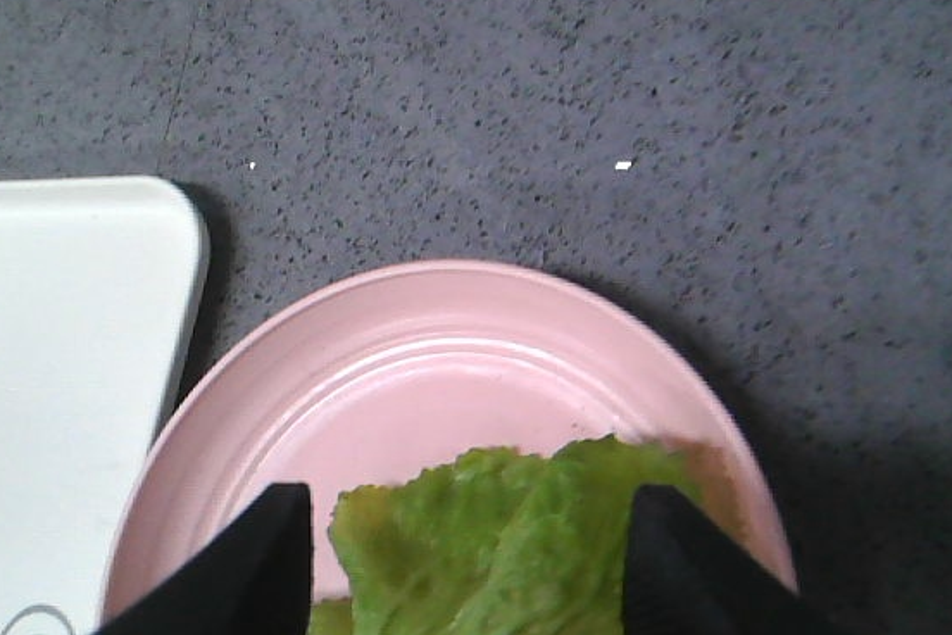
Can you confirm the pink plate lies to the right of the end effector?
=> no
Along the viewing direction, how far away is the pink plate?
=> 10.6 inches
